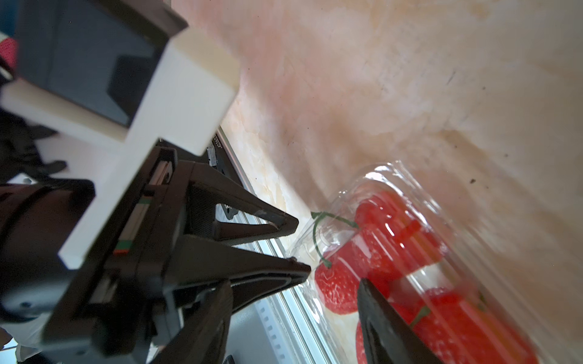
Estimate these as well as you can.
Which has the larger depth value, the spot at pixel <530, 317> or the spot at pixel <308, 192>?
The spot at pixel <308, 192> is farther.
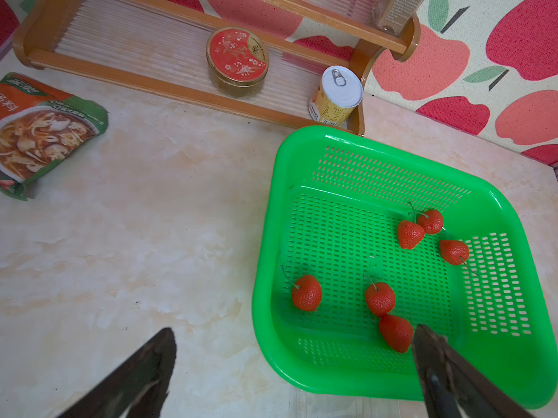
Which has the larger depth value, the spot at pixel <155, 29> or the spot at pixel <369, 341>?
The spot at pixel <155, 29> is farther.
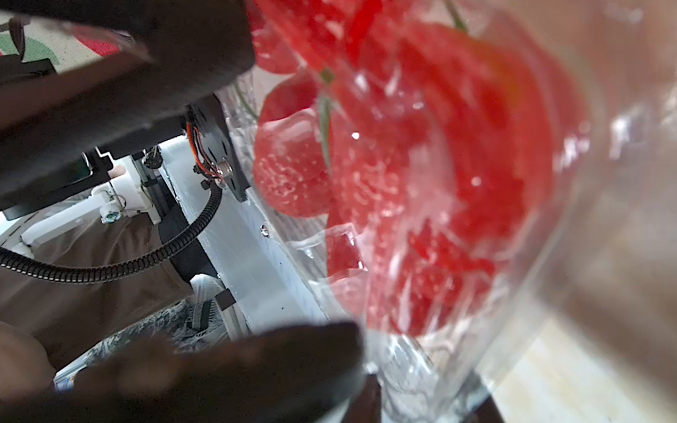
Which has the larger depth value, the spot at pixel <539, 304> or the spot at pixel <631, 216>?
The spot at pixel <539, 304> is farther.
